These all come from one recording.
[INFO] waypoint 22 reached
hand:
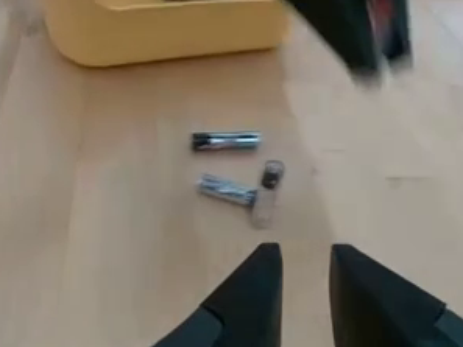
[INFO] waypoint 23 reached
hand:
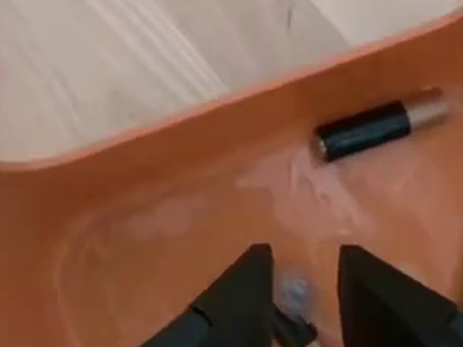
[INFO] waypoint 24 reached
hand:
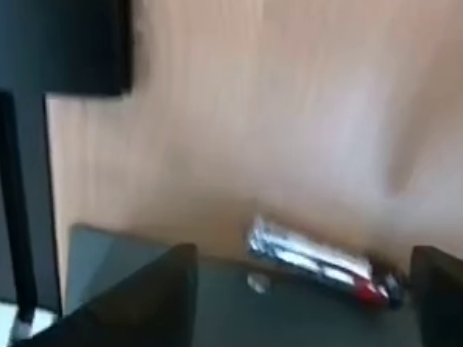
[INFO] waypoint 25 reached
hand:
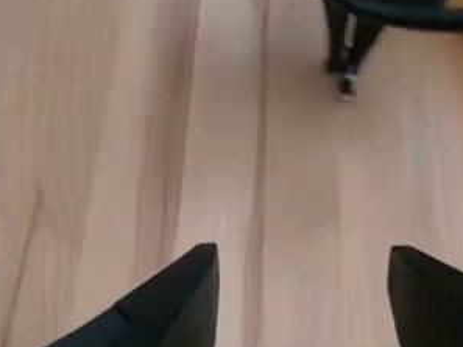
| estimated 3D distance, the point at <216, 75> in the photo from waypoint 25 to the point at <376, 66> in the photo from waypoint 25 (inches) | 4 |
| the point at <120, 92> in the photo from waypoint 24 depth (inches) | 4 |
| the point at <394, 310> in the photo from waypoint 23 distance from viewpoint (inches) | 3 |
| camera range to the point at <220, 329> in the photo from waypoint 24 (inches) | 5 |
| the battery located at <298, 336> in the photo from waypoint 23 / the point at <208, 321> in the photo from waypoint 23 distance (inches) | 4 |
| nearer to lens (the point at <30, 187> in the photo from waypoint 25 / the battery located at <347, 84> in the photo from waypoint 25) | point at <30, 187> in the photo from waypoint 25 |
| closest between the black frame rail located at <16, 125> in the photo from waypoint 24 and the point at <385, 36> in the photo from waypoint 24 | point at <385, 36> in the photo from waypoint 24 |
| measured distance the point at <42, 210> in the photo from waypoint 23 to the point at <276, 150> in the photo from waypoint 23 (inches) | 3 |
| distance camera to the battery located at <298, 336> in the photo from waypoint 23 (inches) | 7 |
